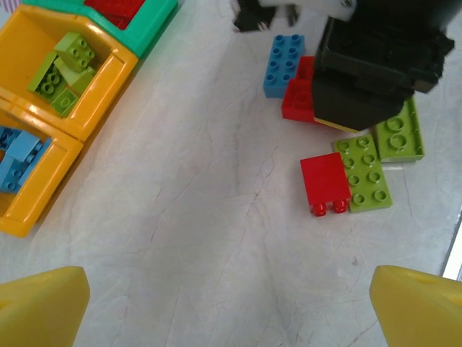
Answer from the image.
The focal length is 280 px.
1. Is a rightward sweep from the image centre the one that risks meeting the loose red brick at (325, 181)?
yes
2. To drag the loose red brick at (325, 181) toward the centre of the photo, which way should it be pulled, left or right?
left
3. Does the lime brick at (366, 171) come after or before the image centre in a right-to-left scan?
before
